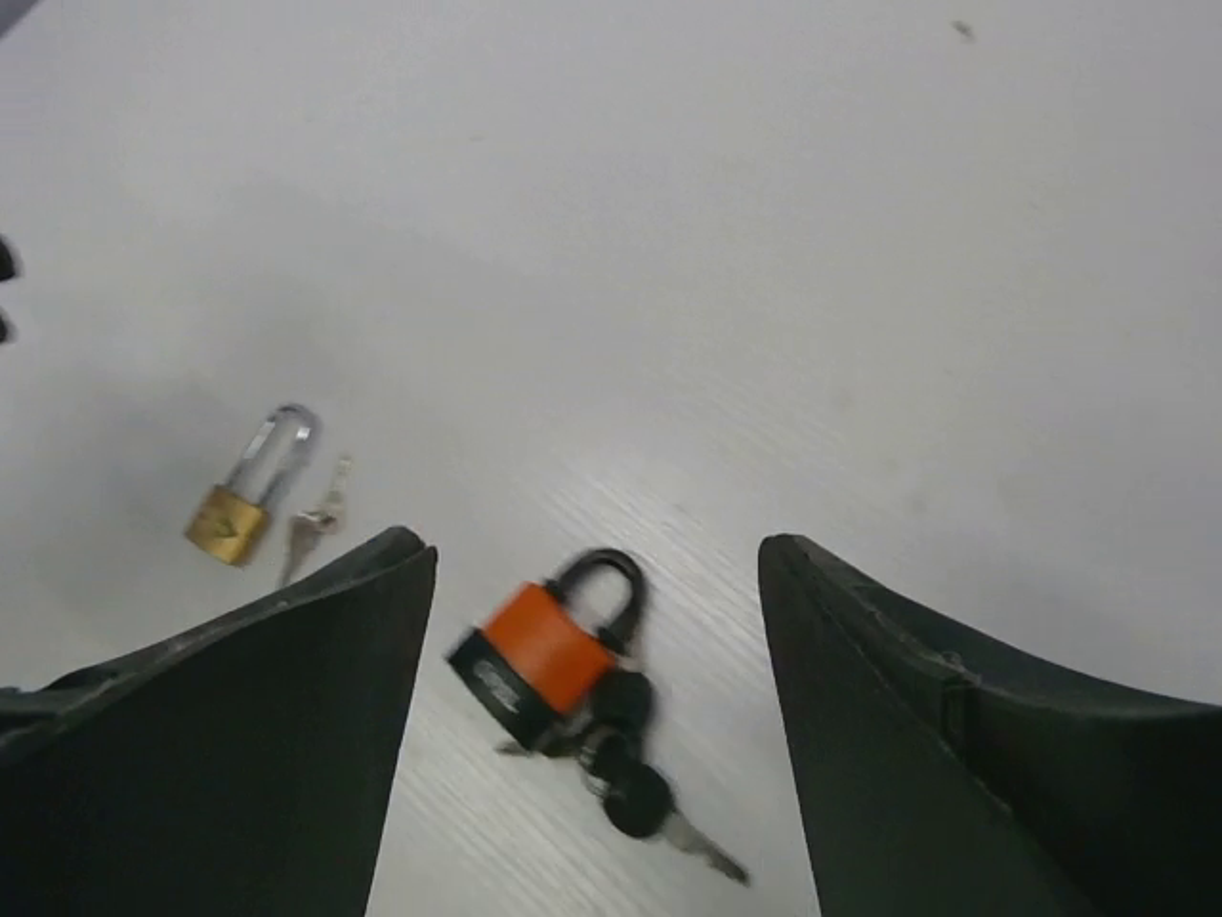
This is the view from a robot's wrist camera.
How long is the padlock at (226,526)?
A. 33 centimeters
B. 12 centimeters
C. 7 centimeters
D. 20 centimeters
C. 7 centimeters
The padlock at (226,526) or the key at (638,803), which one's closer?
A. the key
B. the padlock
A. the key
